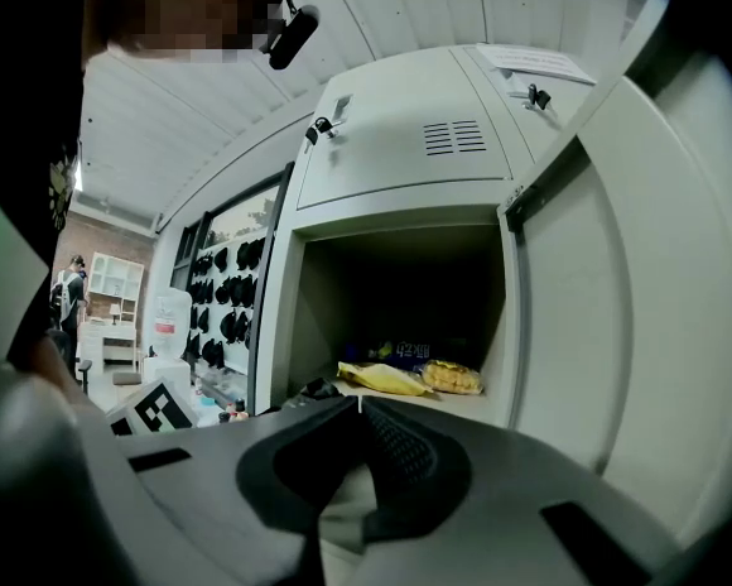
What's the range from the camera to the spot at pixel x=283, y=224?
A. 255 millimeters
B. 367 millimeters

A. 255 millimeters

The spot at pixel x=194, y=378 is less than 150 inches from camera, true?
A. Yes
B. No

A. Yes

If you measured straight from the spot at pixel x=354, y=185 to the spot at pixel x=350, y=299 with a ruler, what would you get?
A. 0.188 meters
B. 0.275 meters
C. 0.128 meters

B. 0.275 meters

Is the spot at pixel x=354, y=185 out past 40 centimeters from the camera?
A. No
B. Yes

A. No

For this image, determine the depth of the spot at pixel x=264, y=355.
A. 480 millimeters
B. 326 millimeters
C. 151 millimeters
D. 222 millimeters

D. 222 millimeters

